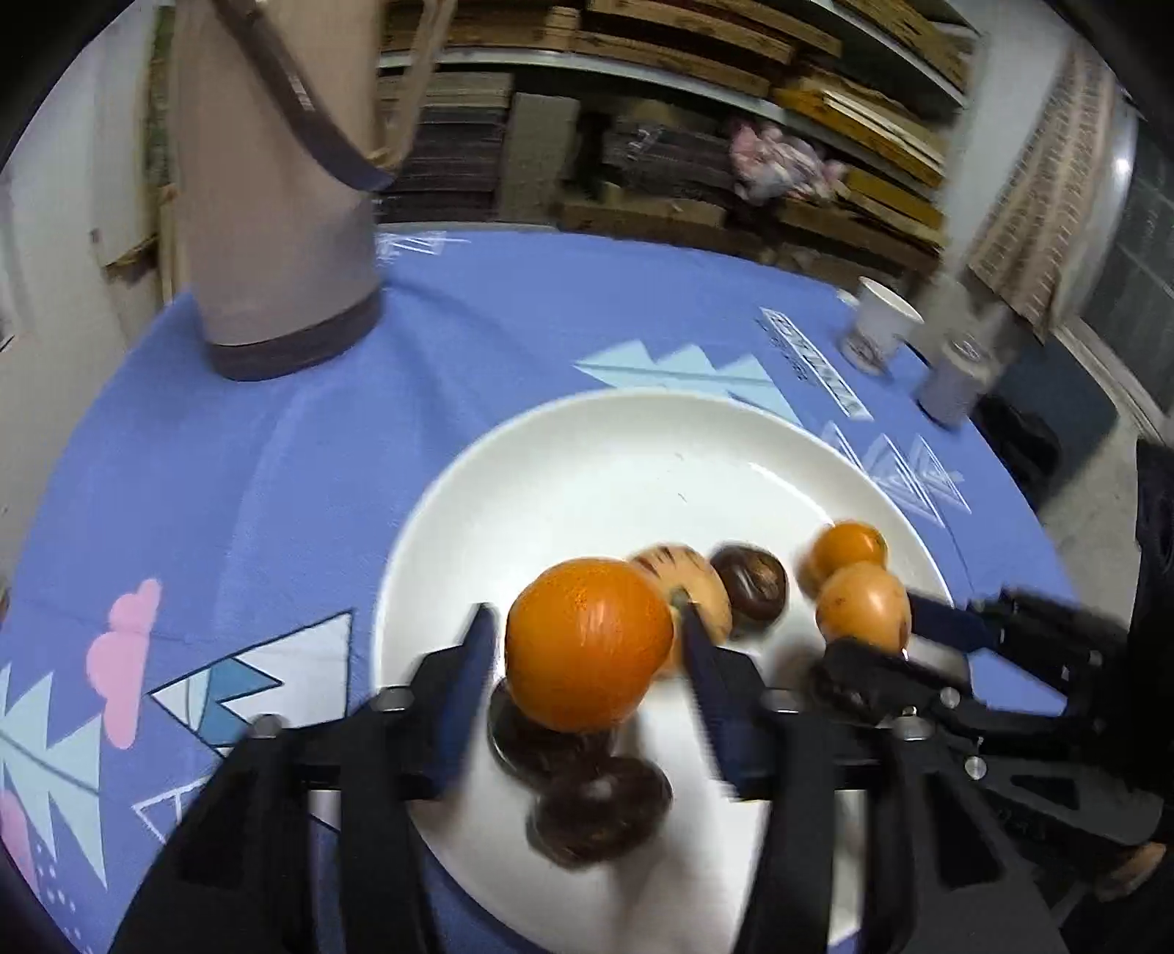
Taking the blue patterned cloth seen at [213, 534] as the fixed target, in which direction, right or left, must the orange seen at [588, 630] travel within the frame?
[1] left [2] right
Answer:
[1] left
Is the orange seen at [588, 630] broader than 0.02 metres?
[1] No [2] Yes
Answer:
[2] Yes
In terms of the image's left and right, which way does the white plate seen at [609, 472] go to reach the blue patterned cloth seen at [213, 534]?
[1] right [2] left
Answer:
[2] left
